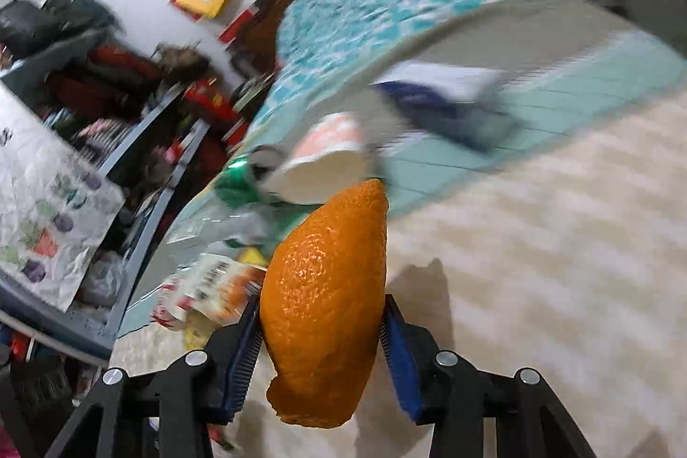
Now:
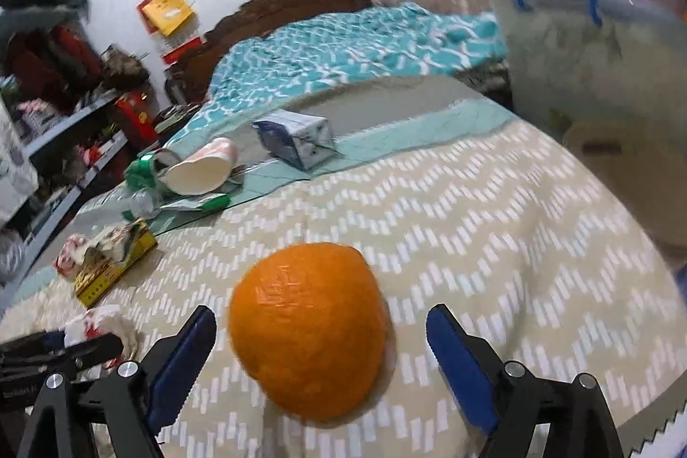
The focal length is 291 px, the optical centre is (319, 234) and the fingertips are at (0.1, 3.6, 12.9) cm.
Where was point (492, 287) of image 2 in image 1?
out of view
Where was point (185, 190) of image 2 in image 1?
[306, 199]
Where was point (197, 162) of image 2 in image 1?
[316, 160]
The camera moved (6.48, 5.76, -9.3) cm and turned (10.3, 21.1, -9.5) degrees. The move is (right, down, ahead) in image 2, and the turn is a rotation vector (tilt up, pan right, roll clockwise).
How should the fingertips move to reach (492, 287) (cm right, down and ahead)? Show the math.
Same point in image 1: out of view, so can't triangulate
Estimated depth: about 12.9 cm
Right of the camera: about 8.9 cm
Down from the camera: about 2.7 cm
From the fingertips = (right, down, depth) - fingertips = (8.9, 2.7, 12.9) - (0.1, 3.6, 12.9) = (8.8, -0.9, 0.0) cm
Is that point where the fingertips would close? no
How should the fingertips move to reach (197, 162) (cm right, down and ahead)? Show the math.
Same point in image 1: (316, 160)
Lens distortion: too large to triangulate
Estimated depth: about 30.2 cm
Right of the camera: about -13.8 cm
Down from the camera: about -8.2 cm
From the fingertips = (right, down, depth) - fingertips = (-13.8, -8.2, 30.2) - (0.1, 3.6, 12.9) = (-13.9, -11.8, 17.3) cm
Is that point where the fingertips would close? no
